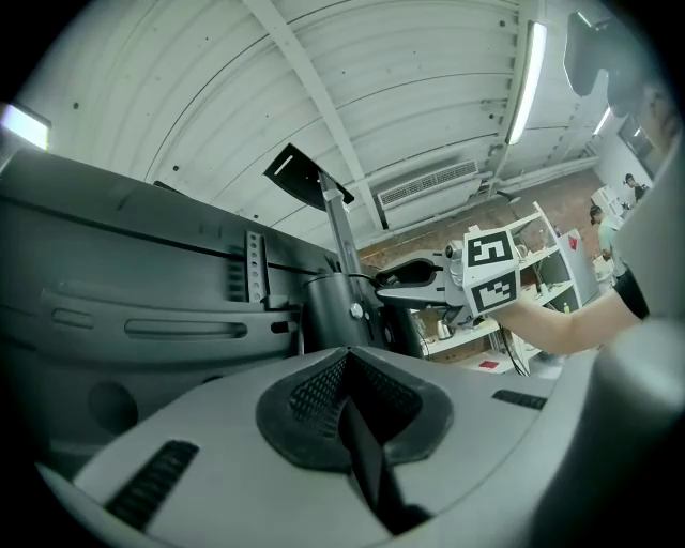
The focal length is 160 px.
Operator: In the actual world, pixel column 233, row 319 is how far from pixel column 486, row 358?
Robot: 92.4 in
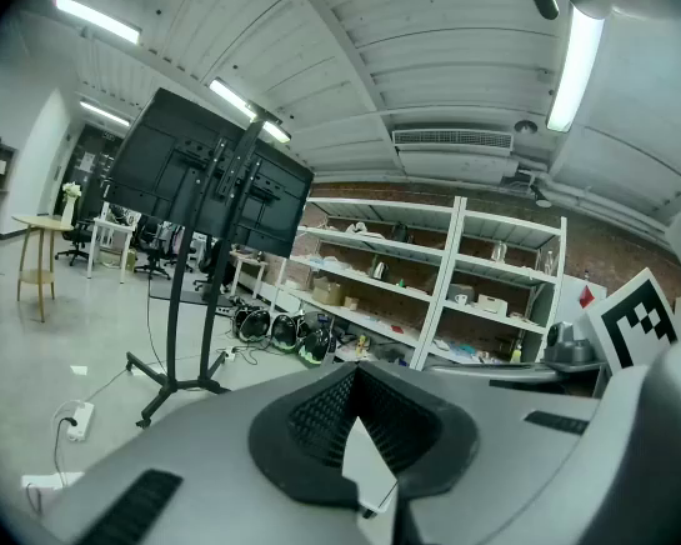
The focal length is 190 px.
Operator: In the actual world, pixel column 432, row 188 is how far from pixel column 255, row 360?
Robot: 117.5 in
